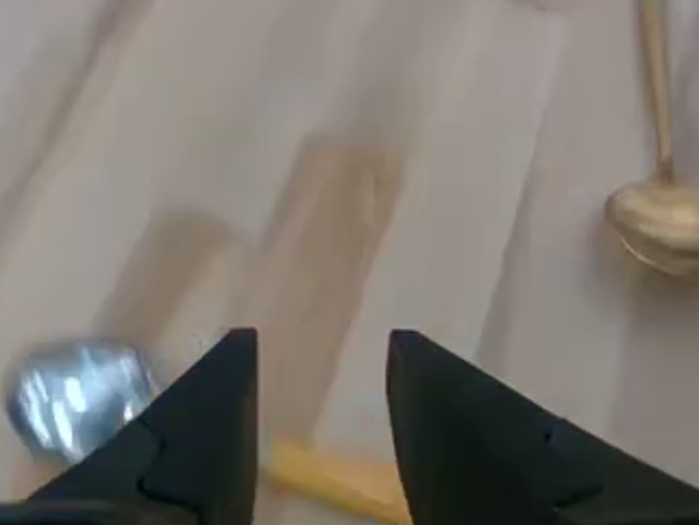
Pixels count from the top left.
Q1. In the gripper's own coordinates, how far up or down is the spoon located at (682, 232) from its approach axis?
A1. Down 2.8 cm

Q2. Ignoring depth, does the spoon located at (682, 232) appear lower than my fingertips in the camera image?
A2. No

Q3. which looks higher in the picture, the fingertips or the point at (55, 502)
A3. The fingertips

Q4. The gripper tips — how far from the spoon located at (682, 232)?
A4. About 19.5 cm

